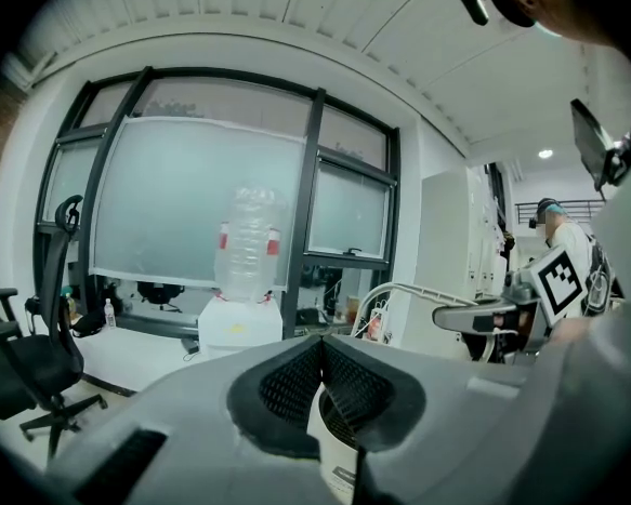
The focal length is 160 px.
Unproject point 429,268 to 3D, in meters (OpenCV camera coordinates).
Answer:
(0.899, 0.126, 1.128)

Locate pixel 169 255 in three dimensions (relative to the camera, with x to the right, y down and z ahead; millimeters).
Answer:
(-1019, 18, 926)

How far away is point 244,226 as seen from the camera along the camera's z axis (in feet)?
1.765

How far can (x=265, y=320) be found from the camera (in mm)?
549

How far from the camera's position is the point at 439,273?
1.039 metres

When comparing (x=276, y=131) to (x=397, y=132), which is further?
(x=397, y=132)

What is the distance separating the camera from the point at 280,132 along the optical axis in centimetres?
115.2

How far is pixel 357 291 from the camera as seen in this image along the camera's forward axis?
1.707 metres

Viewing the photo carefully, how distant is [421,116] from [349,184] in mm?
1275

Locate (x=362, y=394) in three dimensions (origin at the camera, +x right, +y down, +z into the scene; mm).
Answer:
(21, 65, 59)

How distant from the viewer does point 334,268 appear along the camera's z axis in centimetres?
157.1

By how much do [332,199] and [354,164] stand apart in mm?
375

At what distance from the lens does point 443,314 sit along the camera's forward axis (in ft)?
0.571

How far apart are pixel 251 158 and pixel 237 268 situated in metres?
0.947

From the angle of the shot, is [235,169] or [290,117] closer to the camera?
[235,169]

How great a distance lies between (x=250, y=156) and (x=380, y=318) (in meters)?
1.649

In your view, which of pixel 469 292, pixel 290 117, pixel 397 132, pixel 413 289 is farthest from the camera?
pixel 397 132

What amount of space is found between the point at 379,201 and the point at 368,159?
1.477 feet

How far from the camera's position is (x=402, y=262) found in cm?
138.9

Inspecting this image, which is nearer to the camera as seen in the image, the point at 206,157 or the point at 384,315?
the point at 206,157

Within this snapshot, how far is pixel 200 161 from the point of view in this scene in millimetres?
956

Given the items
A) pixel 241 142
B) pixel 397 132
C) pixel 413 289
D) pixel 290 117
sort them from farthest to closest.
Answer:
pixel 397 132 → pixel 290 117 → pixel 241 142 → pixel 413 289

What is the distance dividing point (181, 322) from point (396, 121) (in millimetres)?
2826
